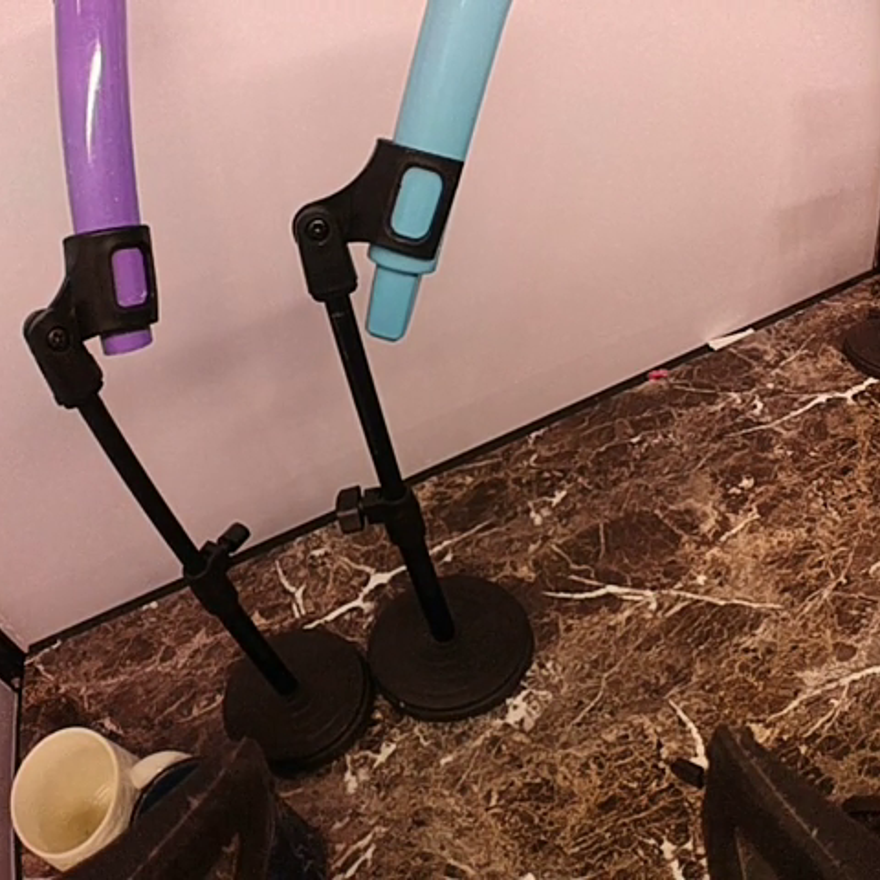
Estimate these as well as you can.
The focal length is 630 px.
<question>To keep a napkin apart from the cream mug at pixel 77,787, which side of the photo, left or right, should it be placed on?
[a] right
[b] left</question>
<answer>[a]</answer>
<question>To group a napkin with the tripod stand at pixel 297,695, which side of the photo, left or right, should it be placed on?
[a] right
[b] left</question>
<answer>[b]</answer>
